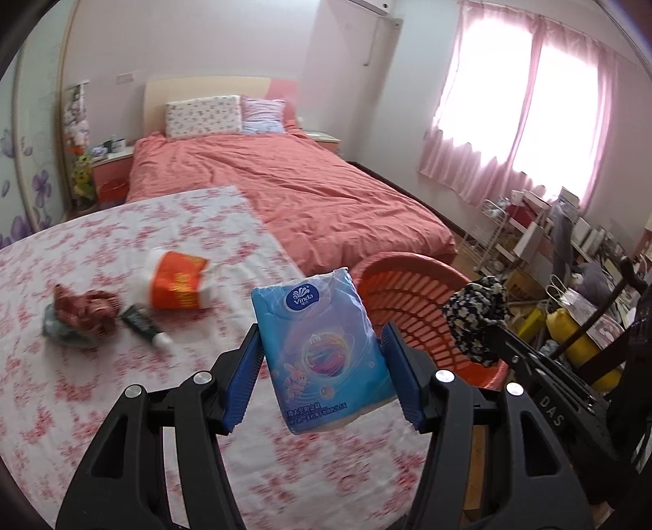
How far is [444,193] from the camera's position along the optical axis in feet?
7.751

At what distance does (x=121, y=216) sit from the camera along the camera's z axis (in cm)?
33.5

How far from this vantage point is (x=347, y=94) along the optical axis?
2.516 metres

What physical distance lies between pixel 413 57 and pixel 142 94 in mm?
2853

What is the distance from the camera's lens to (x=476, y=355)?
165mm

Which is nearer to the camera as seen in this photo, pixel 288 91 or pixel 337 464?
pixel 337 464

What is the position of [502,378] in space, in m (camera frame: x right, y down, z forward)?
(0.240, 0.152, 0.251)

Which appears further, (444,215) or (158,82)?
(444,215)

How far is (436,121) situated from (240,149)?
1.952 metres

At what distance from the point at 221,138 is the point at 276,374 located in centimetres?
207.4

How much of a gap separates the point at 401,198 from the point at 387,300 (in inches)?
39.28

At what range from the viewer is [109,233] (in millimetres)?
296

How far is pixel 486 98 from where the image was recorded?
1.597m

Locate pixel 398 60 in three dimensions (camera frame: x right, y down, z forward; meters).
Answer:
(0.897, -2.497, 2.199)

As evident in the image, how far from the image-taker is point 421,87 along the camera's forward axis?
84.23 inches

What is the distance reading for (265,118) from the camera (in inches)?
78.31

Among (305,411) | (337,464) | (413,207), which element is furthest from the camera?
(413,207)

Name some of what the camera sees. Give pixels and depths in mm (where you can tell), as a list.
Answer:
- blue tissue pack [322,347]: 101 mm
- bench [122,387]
